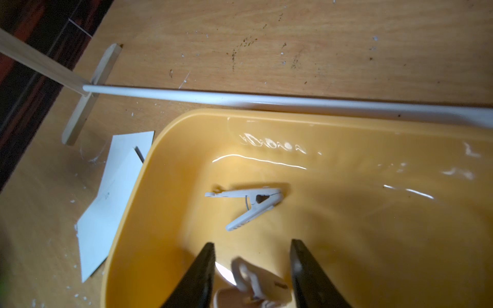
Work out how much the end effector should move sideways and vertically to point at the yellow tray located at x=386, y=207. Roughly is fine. right by 10cm and up by 0cm
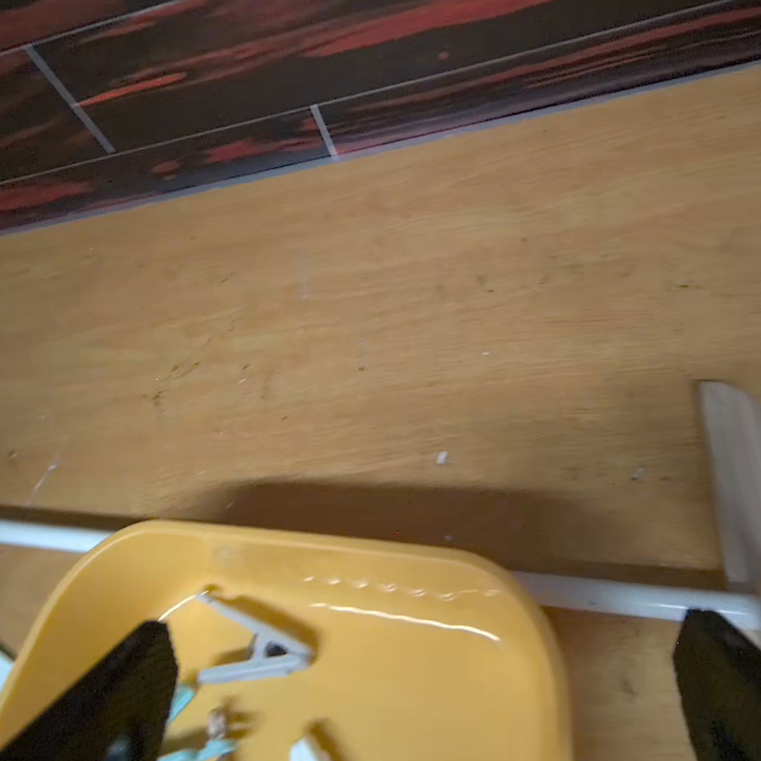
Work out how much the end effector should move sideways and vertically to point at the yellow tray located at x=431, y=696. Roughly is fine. right by 1cm and down by 16cm
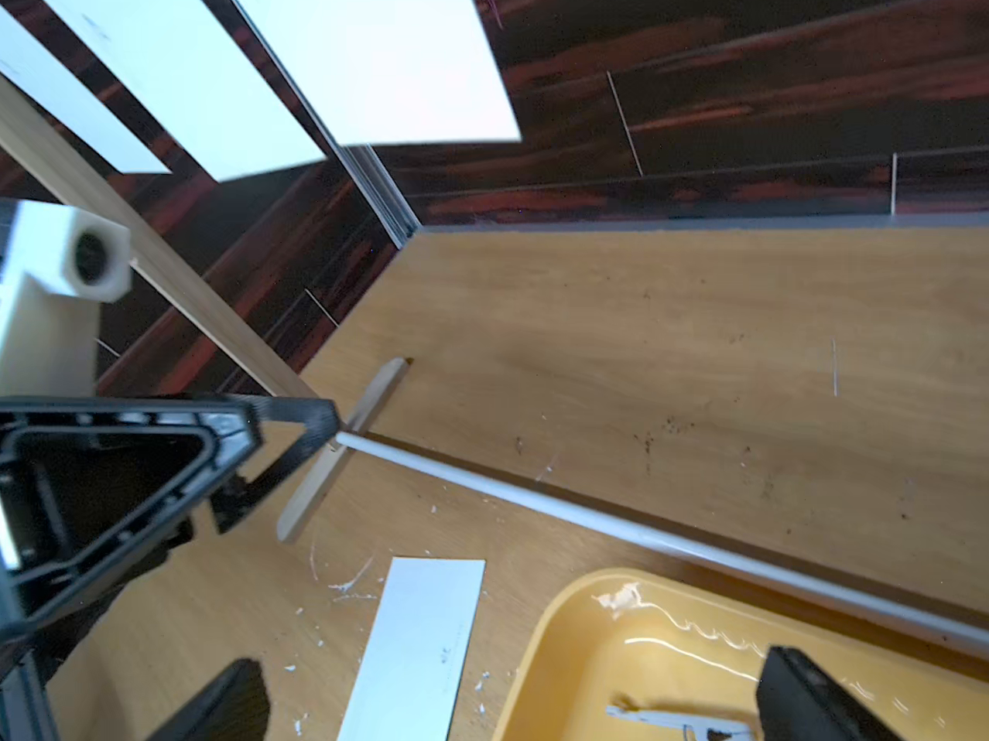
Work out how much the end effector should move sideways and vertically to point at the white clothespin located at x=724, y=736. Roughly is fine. right by 11cm and down by 19cm
